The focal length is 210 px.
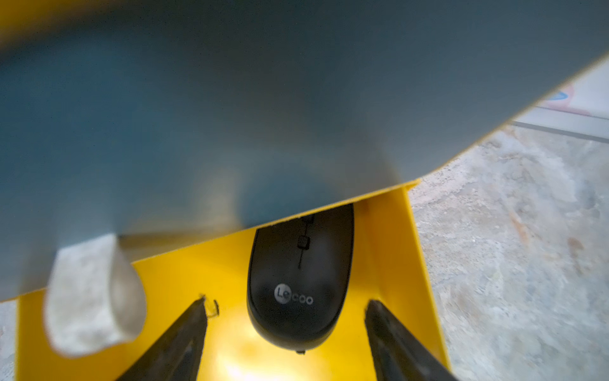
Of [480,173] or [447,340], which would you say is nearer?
[447,340]

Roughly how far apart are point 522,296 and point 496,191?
0.089 meters

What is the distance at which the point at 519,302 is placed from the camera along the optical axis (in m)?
0.188

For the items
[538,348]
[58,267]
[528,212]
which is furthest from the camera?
[528,212]

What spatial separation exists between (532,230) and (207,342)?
0.302 metres

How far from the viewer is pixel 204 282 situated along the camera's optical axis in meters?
0.166

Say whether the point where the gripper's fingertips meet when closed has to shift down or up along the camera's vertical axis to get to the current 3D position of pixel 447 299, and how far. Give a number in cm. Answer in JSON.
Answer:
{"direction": "down", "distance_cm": 4.3}

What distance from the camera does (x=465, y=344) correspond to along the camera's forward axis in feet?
0.611

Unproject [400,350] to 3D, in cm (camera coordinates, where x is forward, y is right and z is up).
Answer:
(6.8, 3.4, -4.7)

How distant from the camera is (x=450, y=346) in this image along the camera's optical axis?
0.187m

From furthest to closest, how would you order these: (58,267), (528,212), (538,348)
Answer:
(528,212)
(538,348)
(58,267)

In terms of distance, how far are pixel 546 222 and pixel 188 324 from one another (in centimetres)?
30.3

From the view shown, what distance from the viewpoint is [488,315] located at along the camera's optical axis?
0.189 m

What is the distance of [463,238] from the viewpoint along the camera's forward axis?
206 mm

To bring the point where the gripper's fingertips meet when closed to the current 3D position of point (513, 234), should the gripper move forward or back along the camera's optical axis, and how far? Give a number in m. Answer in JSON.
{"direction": "forward", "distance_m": 0.107}

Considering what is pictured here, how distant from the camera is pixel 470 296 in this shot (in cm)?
19.4

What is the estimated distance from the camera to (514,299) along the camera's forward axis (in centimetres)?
18.9

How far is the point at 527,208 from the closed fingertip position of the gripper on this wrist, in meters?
0.253

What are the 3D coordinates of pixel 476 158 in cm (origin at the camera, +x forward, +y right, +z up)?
(22.4, 19.1, 3.2)

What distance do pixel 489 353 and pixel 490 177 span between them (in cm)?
15.0

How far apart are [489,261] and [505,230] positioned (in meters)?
0.033

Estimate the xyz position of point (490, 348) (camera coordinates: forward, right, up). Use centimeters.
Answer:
(18.3, 16.9, -12.6)

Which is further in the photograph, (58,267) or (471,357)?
(471,357)

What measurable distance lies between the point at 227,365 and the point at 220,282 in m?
0.056

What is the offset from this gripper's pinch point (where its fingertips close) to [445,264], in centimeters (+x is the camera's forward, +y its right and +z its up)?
(10.8, 14.4, -1.5)

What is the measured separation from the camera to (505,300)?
0.190 metres

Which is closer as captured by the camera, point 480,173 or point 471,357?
point 471,357
